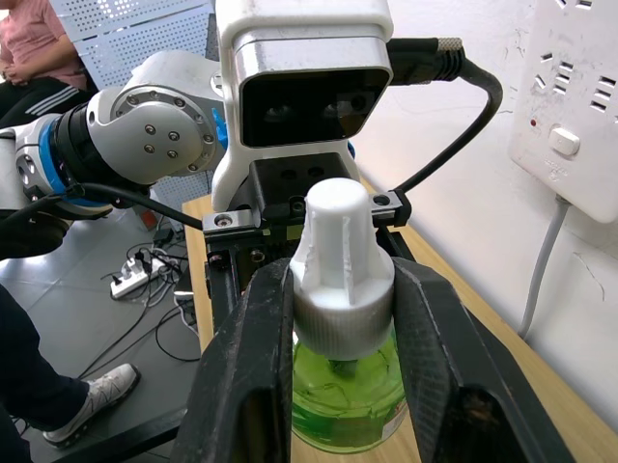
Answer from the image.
Operator: Let me know whether pixel (424,324) is farther from the camera than 0.2 m.
(1) Yes
(2) No
Robot: 2
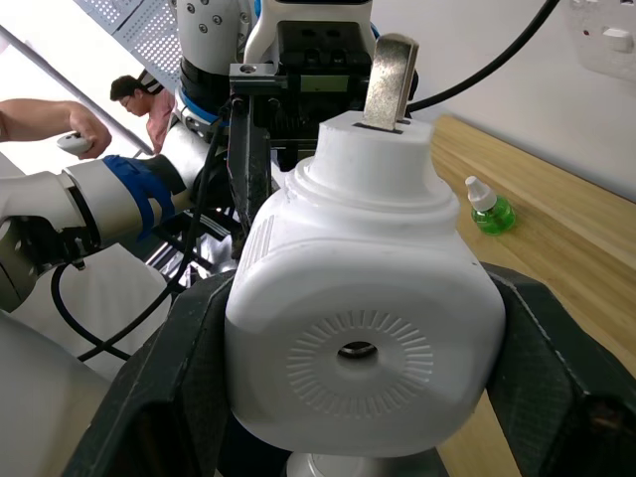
Operator: Let me know whether pixel (25,238) is farther from the camera than 0.5 m.
(1) Yes
(2) No
Robot: 2
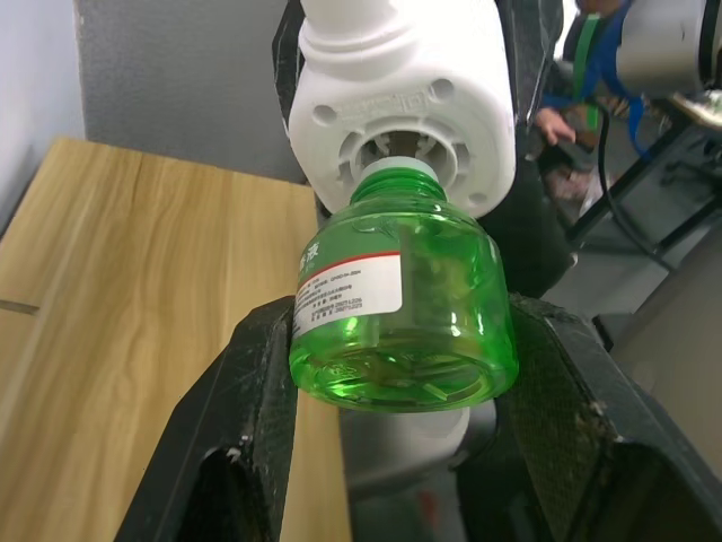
Operator: Let me know whether pixel (93,85) is farther from the camera than 1.4 m.
(1) No
(2) Yes
Robot: 1
